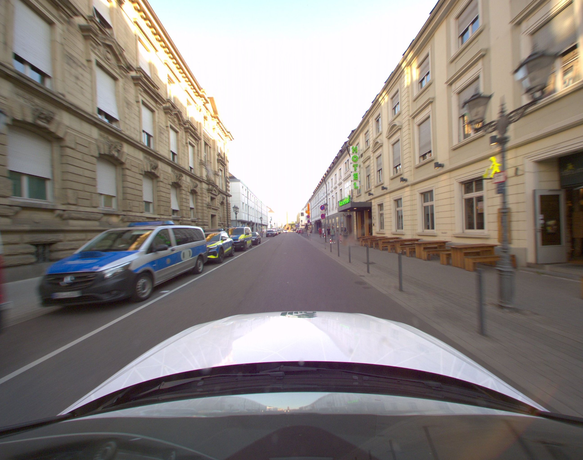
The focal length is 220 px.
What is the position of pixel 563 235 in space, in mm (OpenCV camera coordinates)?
(8278, 204, 6733)

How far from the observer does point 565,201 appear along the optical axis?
7208 mm

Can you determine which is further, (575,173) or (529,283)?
(575,173)

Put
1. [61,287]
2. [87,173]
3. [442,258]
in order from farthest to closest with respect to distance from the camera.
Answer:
[87,173]
[442,258]
[61,287]

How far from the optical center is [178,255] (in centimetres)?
682

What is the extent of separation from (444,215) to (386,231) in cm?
616

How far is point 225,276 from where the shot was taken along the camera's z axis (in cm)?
735

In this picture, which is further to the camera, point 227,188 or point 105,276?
point 227,188

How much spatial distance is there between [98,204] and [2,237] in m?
11.0

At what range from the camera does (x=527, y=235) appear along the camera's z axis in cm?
691

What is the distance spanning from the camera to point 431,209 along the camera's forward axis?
1239 cm

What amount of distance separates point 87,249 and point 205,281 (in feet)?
9.89

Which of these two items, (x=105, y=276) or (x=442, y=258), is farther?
(x=442, y=258)

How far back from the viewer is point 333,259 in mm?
10735

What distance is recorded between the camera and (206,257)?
900cm

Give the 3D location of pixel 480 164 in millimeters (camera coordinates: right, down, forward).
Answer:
(7222, -2463, 8516)

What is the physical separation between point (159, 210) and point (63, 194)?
704cm

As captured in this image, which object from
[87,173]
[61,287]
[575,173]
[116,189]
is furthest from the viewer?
[116,189]

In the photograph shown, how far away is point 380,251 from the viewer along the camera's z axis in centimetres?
1294

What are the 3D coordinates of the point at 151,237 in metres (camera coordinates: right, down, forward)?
(-3.87, 0.24, 5.87)

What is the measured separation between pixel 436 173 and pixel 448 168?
82cm

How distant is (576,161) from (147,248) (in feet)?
39.0

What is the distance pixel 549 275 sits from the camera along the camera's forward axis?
597 centimetres
